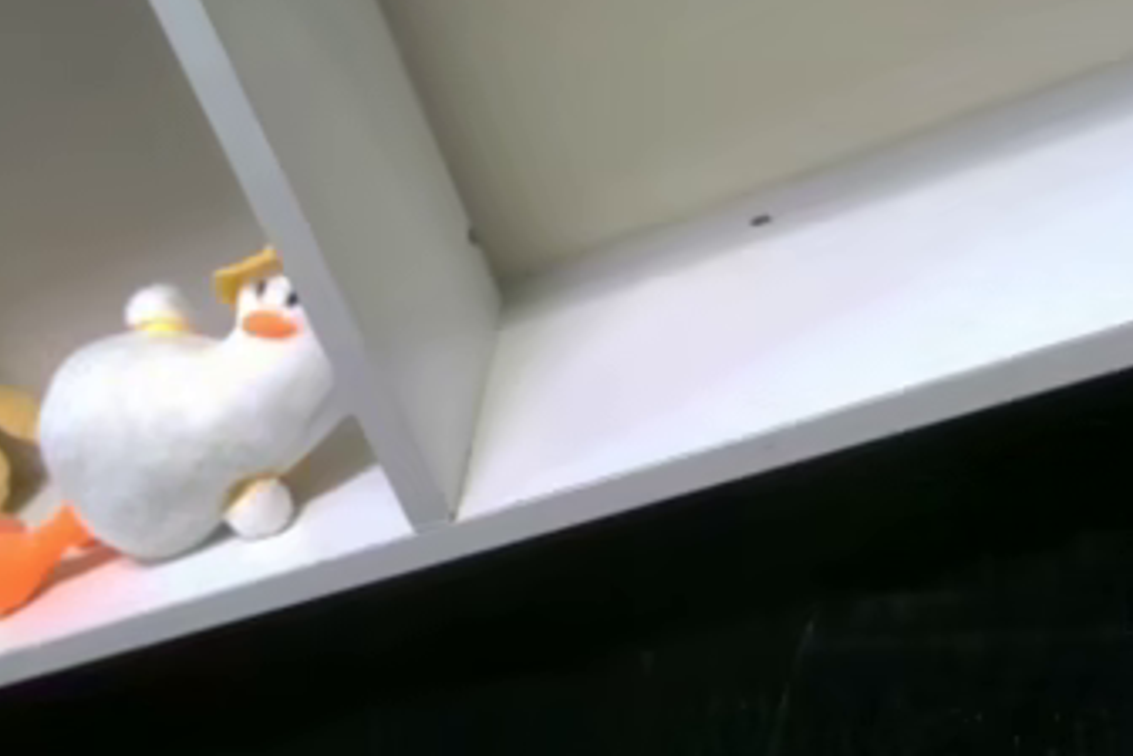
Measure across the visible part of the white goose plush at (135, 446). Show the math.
Physical size ≈ 7.4 cm
Opposite edges: (101, 339), (171, 554)
Size in the image = √((171 − 101)² + (554 − 339)²) = 226 px
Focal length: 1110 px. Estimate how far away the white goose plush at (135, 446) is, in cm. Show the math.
Distance from the camera = focal length × physical size ÷ size in the image = 1110 × 7.4 ÷ 226 = 36.3 cm
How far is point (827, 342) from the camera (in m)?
0.324
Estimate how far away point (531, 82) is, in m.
0.442
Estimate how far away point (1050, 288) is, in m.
0.302
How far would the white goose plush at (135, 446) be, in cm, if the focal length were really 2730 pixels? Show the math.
Distance from the camera = focal length × physical size ÷ size in the image = 2730 × 7.4 ÷ 226 = 89.4 cm
